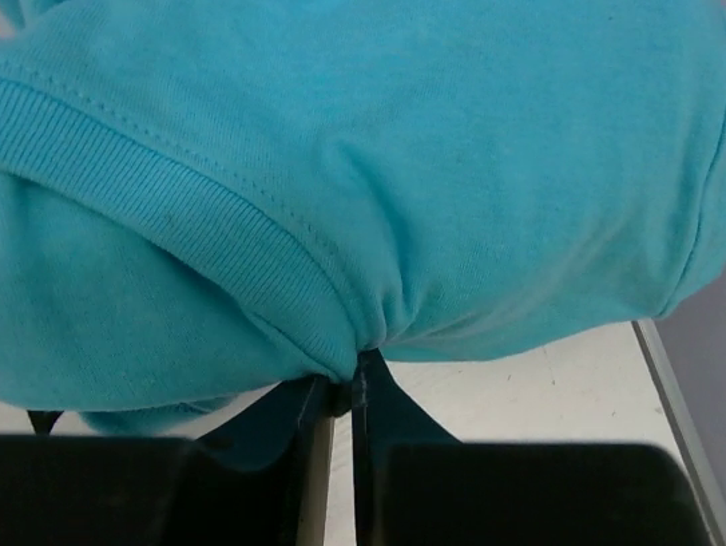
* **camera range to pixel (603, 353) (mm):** 268
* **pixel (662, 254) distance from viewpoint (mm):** 137
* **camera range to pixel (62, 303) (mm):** 95
